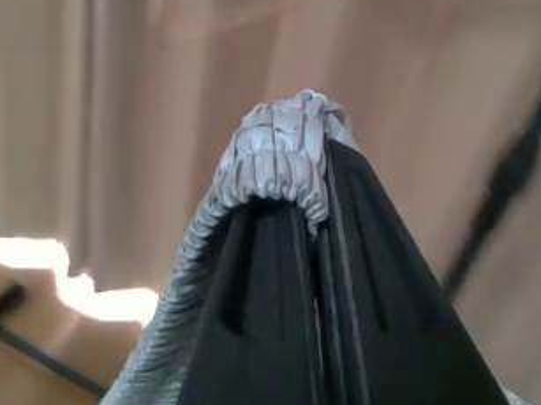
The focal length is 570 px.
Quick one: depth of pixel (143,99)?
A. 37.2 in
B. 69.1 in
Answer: A.
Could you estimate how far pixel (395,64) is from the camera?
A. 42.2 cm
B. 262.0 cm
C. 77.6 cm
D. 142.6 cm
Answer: C.
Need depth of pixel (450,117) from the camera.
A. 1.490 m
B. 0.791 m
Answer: B.
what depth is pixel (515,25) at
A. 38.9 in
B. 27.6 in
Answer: B.
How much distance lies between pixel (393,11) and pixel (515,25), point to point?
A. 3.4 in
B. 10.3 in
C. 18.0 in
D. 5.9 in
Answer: D.
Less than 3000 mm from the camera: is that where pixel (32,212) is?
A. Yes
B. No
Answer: A.
